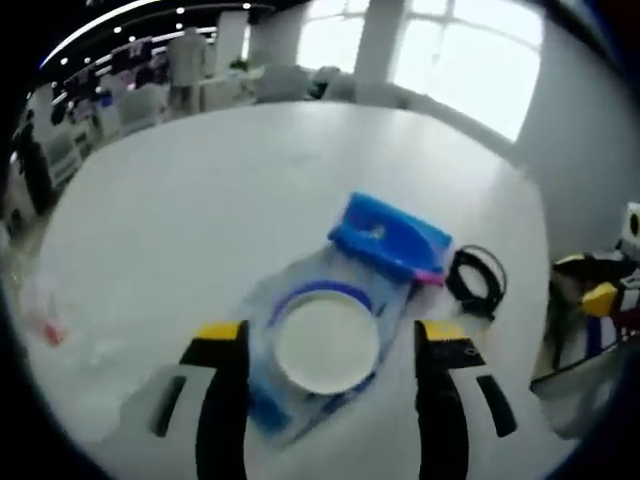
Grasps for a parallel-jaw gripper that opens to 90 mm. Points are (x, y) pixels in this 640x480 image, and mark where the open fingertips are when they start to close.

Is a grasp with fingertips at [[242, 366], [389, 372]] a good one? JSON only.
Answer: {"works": true}

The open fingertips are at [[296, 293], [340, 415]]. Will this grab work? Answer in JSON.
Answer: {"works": true}

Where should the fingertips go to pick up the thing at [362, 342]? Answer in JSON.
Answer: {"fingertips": [[271, 309], [368, 387]]}

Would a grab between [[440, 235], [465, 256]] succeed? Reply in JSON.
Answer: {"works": false, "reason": "finger_hits_object"}

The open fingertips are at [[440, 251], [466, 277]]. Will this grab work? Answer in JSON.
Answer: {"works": true}

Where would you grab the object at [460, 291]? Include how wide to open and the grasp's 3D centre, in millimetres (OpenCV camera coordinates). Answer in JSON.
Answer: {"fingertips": [[478, 291], [497, 317]], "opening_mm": 49, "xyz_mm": [218, 95, 217]}

